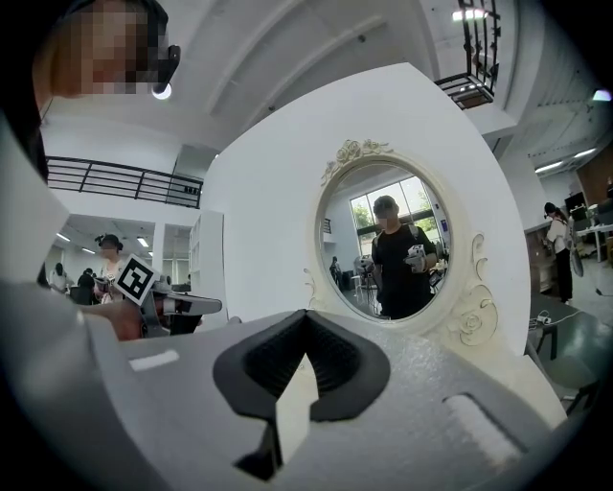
### In three-dimensional space, how far apart are the surface at [229, 159] and the surface at [264, 125] in meters?
0.84 meters

### The surface at [431, 175] — depth in meters?
0.31 meters

### Camera-to-surface at [274, 200] range in meters?
0.79 meters

